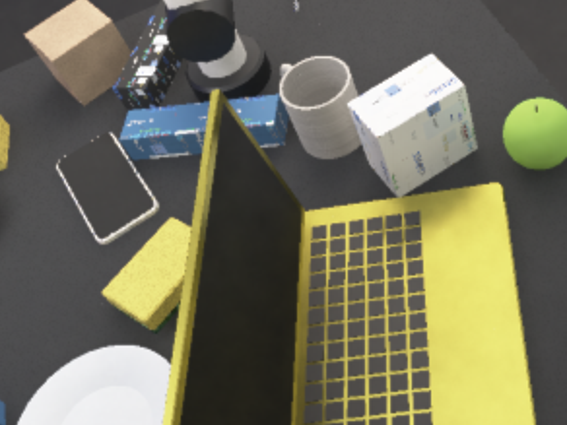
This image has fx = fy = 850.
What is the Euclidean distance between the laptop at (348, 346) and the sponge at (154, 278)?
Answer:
21.4cm
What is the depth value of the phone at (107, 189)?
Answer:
99.3cm
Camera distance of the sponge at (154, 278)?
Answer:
87.0cm
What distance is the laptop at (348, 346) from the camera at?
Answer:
77.4cm
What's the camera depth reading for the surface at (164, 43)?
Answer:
107.1cm
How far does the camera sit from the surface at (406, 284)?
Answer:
79.3cm
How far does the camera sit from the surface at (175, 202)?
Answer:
96.1cm
